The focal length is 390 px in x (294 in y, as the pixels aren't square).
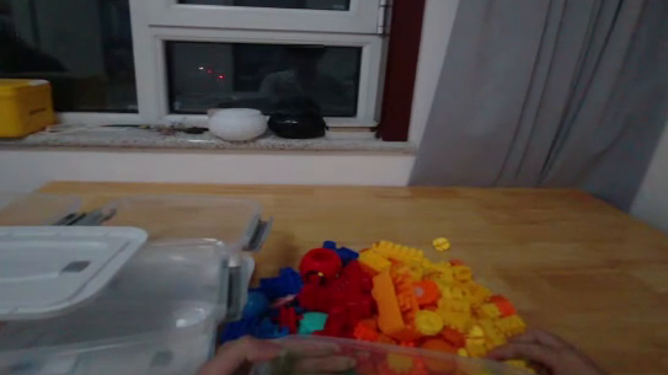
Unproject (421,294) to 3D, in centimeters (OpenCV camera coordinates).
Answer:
(11.1, 17.2, 56.6)

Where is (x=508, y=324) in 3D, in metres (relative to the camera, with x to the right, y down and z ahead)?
(0.208, 0.208, 0.545)

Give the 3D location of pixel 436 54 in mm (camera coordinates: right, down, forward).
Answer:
(231, -391, 813)

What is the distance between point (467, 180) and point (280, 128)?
500 millimetres

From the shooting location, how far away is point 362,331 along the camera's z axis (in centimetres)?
52.5

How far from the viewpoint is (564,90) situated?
0.840 m

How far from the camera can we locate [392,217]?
85.9cm

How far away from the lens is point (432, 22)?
0.778 metres

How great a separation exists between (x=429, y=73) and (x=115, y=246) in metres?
0.725

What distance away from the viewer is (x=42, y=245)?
47.8 cm

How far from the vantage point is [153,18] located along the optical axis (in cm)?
82.5

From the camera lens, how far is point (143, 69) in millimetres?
904

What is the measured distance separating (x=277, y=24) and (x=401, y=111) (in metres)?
0.423

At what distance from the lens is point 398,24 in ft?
2.581

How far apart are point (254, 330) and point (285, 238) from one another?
28.0 centimetres

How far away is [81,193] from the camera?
2.643 ft
